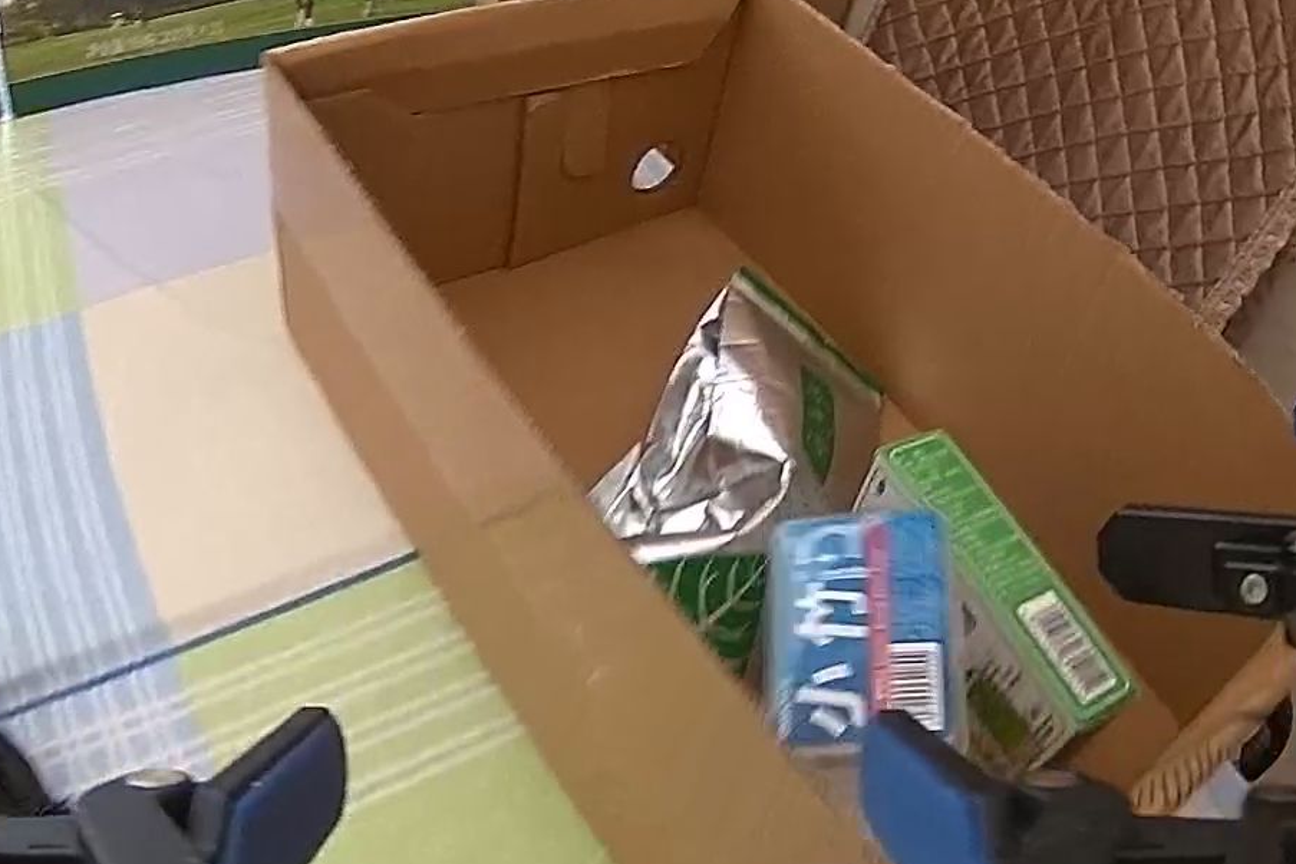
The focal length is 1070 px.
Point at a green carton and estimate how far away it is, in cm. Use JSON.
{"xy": [1002, 586], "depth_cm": 31.9}
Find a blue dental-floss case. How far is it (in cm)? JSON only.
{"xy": [860, 643], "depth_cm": 27.8}
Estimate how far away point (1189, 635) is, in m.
0.344
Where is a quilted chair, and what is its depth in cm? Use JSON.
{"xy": [1130, 26], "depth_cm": 67.6}
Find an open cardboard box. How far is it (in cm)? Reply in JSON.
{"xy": [401, 359], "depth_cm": 29.5}
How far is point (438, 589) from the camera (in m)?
0.358
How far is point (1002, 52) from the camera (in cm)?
77.5
